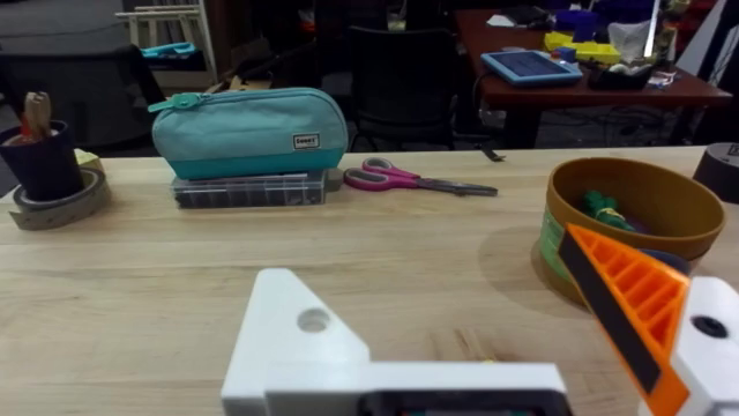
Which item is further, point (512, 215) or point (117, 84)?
point (117, 84)

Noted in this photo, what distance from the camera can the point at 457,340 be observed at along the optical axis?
0.36 metres

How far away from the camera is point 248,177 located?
0.55 meters

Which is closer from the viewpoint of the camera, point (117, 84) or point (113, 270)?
point (113, 270)

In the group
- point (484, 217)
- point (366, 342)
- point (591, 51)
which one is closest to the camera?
point (366, 342)

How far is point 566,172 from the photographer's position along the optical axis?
1.394 feet

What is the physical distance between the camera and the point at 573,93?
47.67 inches

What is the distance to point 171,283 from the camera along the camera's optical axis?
16.82 inches

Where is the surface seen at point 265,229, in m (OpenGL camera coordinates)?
(-0.122, -0.020, -0.505)

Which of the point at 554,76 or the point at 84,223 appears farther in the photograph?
the point at 554,76

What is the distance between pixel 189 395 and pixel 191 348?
0.153ft

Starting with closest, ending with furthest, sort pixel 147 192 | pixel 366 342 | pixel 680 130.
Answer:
pixel 366 342, pixel 147 192, pixel 680 130

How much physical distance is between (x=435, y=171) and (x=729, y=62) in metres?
2.22

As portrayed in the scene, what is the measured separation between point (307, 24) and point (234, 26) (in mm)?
606

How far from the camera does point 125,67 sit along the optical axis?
105.9 centimetres

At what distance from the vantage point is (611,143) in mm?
2751

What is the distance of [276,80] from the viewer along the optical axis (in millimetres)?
3041

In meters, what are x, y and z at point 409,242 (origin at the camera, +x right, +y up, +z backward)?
(0.049, -0.034, -0.475)

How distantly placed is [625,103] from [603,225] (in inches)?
42.78

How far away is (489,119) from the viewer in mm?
2871

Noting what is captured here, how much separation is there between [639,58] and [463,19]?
1128mm

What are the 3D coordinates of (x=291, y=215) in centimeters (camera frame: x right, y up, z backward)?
(-9.4, -0.4, -52.8)

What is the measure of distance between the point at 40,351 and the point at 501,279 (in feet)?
1.38
